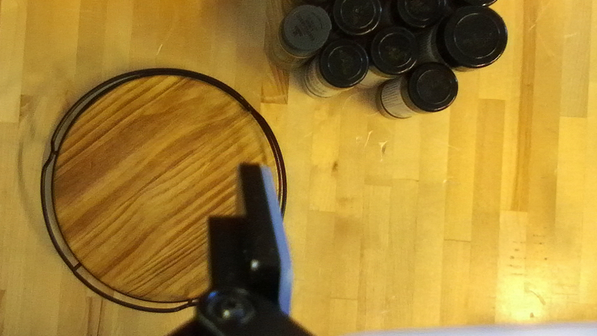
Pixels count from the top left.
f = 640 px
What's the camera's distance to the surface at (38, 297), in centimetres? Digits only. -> 64.0
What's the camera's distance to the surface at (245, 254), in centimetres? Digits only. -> 12.5
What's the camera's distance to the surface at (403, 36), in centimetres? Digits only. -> 58.5
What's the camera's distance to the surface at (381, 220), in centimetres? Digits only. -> 69.5
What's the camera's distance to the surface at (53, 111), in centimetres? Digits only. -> 63.9
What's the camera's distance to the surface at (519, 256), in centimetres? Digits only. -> 72.0
